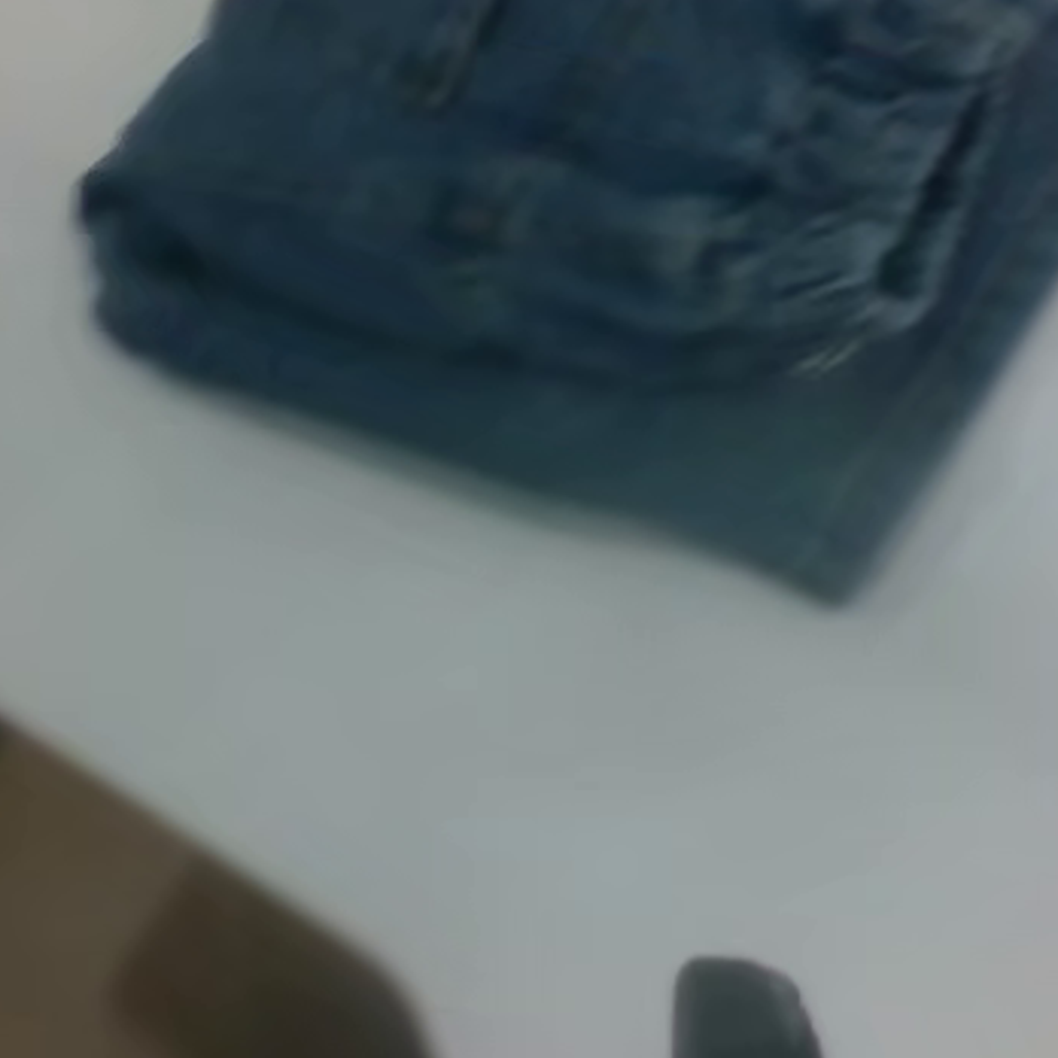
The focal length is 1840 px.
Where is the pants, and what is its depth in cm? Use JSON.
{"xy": [633, 211], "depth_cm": 50.0}
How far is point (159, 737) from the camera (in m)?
0.512
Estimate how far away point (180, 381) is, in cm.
55.7
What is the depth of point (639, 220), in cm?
49.7
